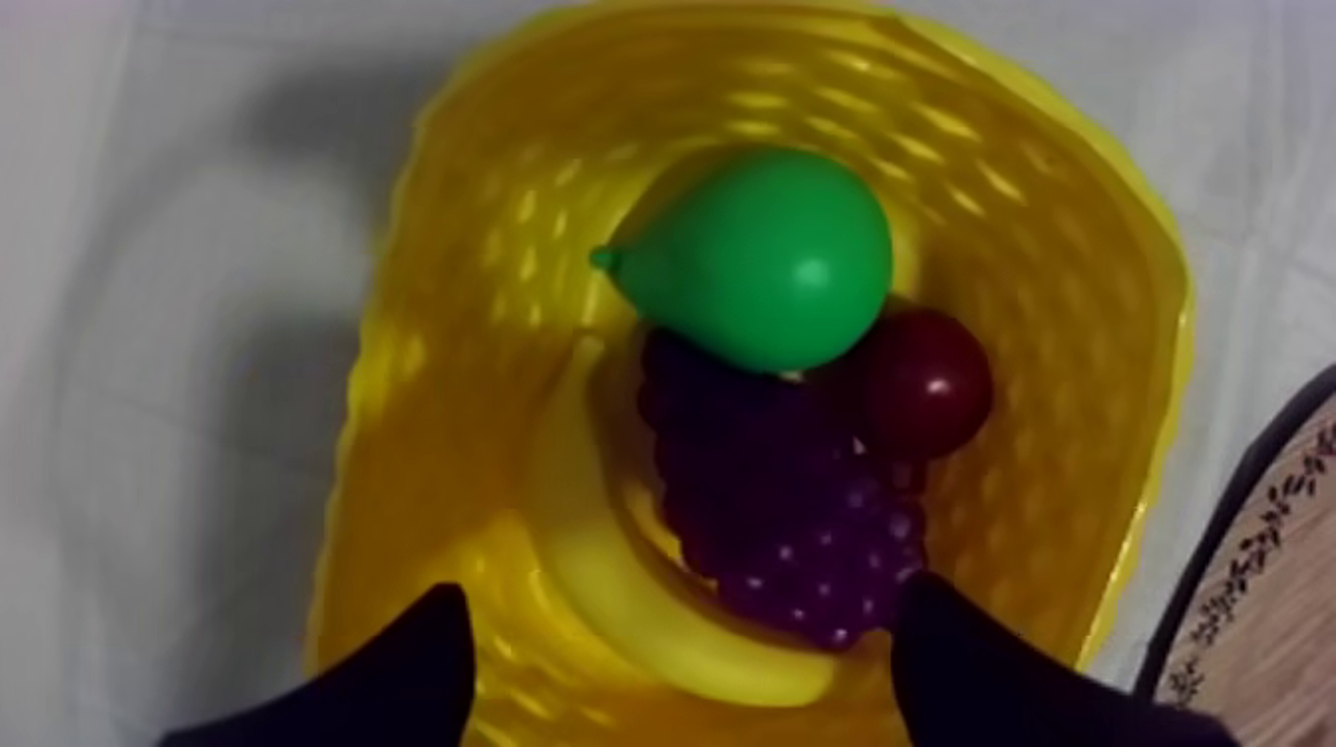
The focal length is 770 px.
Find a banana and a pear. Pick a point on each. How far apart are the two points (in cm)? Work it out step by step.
Banana: at (617, 581), depth ≈ 23.7 cm
Pear: at (768, 259), depth ≈ 19.7 cm
Gap across the image ≈ 10.4 cm
Depth gap = 23.7 - 19.7 = 4.0 cm
Straight-line distance = sqrt(gap across the image^2 + depth gap^2) = sqrt(10.4^2 + 4.0^2) = 11.1 cm
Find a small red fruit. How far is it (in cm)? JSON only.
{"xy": [927, 382], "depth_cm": 21.6}
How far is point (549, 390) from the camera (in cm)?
24.0
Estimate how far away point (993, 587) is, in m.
0.203
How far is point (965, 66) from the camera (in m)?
0.151
